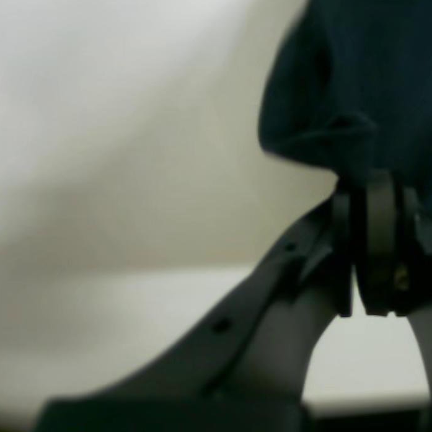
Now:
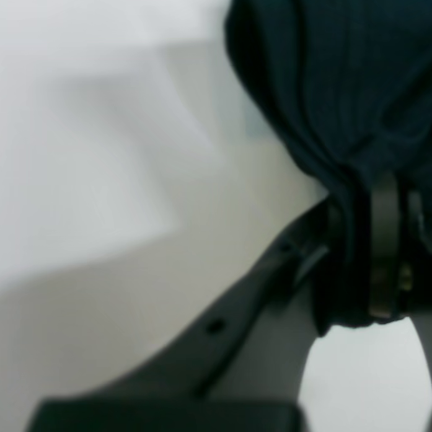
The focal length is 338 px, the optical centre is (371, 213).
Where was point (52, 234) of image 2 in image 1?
[228, 193]
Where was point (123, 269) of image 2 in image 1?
[262, 215]
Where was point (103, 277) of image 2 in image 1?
[251, 218]
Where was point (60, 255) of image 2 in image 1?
[231, 204]
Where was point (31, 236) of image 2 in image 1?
[218, 193]
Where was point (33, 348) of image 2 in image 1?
[212, 253]
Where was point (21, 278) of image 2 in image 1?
[210, 215]
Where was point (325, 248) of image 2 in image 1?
on the gripper
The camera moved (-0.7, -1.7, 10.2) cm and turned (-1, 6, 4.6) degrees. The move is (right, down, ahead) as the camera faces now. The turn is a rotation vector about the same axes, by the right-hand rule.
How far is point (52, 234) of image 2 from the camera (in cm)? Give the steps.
Match in image 1: (228, 193)
Lens distortion: too large to triangulate
Depth ≈ 12.6 cm
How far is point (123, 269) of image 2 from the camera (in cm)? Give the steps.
Match in image 1: (262, 215)
Lens distortion: small
Corrected for the turn = (262, 215) rotated by (1, -6, -4.6) degrees = (222, 220)
Parallax in x = 222 − 123 = 99 px
Pixels from centre = 222 − 371 = -149 px
Depth = (focal length × move right − pixels from centre × move ahead) ÷ parallax = (338 × (-0.7) − (-149) × 10.2) ÷ 99 = (-236.6 − (-1519.8)) ÷ 99 = 1283.2 ÷ 99 = 13.0 cm
